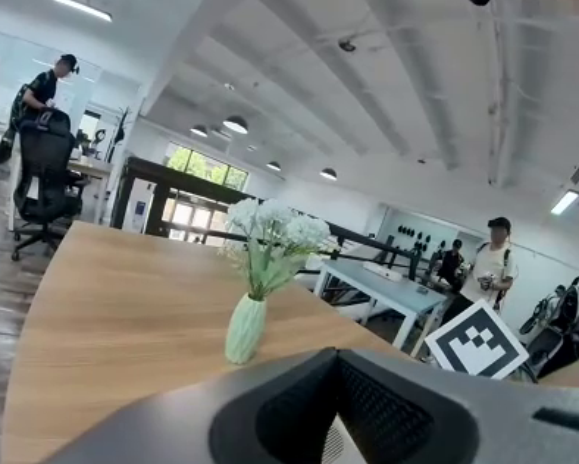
1. I need to know which is nearer the camera, the spot at pixel <465, 206> or the spot at pixel <465, 135>.
a. the spot at pixel <465, 206>
b. the spot at pixel <465, 135>
b
2. The spot at pixel <288, 304> is it farther from camera than the spot at pixel <459, 222>?
a. Yes
b. No
b
3. distance the spot at pixel <288, 304> and the spot at pixel <465, 206>
a. 802 centimetres
b. 560 centimetres
c. 1150 centimetres
d. 391 centimetres
b
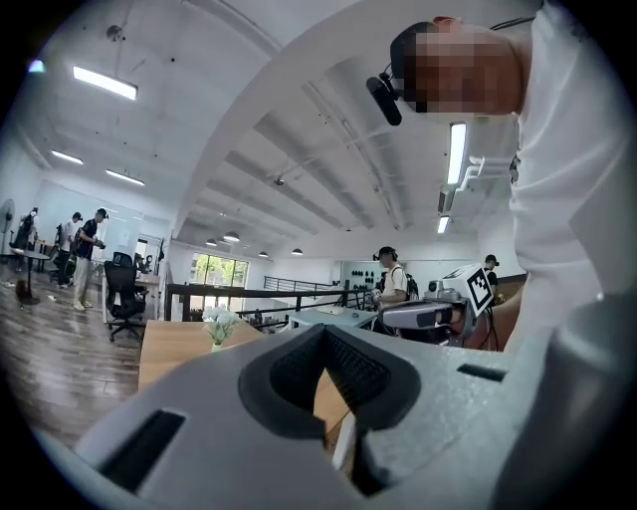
4. I need to know which is nearer the camera, the spot at pixel <317, 207> or the spot at pixel <293, 162>.
a. the spot at pixel <317, 207>
b. the spot at pixel <293, 162>
b
5. The spot at pixel <299, 202> is it farther from camera than the spot at pixel <285, 141>?
a. Yes
b. No
a
6. distance the spot at pixel <420, 273> and the spot at pixel <317, 207>
a. 438 centimetres
b. 679 centimetres
c. 1055 centimetres
a
